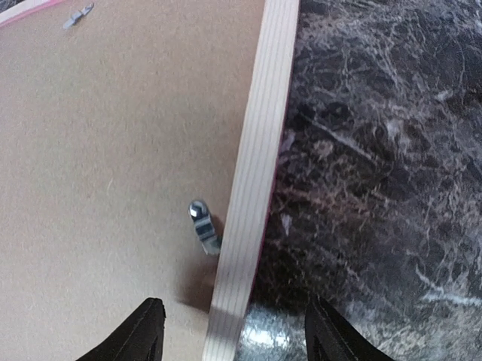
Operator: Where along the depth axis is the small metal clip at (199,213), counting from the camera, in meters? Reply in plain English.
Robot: Relative to the camera, the small metal clip at (199,213) sits at a depth of 0.110 m.
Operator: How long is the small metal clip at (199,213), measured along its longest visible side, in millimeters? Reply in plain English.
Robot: The longest side of the small metal clip at (199,213) is approximately 25 mm.
